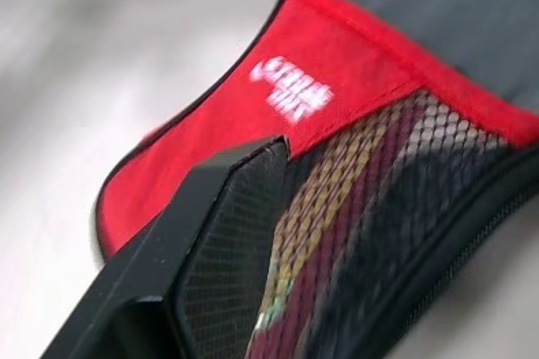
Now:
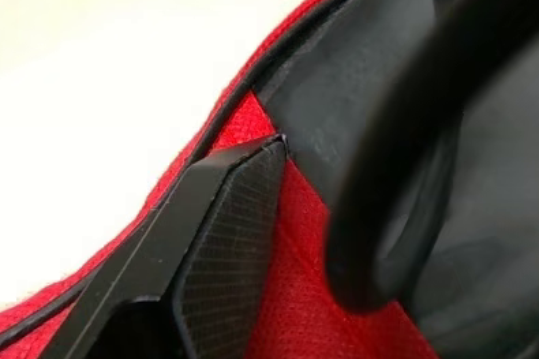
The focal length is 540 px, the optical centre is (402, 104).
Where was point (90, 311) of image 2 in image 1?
on the gripper
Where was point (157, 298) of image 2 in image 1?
on the gripper
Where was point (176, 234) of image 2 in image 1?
on the gripper
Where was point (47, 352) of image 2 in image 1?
on the gripper
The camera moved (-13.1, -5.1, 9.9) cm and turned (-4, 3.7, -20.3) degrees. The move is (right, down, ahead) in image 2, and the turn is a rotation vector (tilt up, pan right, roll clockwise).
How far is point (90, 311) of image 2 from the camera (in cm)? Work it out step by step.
Same point in image 1: it moves with the camera, so can't triangulate
Depth: about 5.7 cm
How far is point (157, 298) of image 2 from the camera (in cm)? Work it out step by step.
Same point in image 1: it moves with the camera, so can't triangulate
Depth: about 5.8 cm
